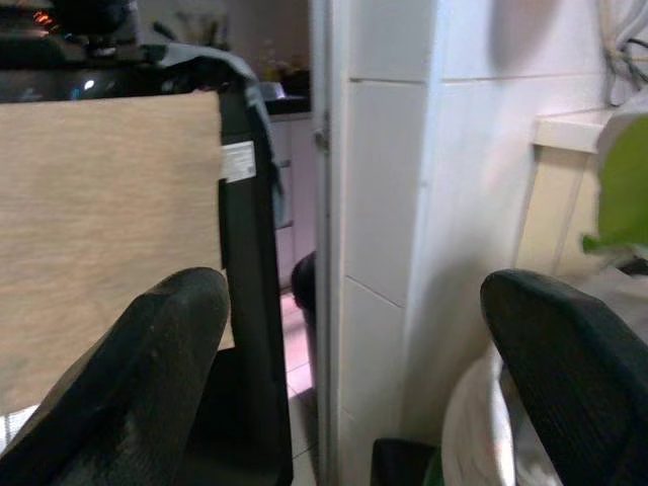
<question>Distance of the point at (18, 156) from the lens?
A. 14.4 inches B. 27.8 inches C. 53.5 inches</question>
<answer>A</answer>
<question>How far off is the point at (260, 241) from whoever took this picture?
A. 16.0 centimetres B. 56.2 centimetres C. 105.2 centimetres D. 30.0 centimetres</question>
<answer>B</answer>
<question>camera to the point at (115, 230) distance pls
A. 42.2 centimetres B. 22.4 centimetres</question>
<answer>A</answer>
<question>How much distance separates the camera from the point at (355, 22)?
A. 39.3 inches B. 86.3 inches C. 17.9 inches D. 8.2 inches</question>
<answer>C</answer>
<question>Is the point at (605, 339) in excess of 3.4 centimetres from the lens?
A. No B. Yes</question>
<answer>B</answer>
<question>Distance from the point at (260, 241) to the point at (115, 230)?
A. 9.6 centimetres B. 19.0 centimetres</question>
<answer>B</answer>
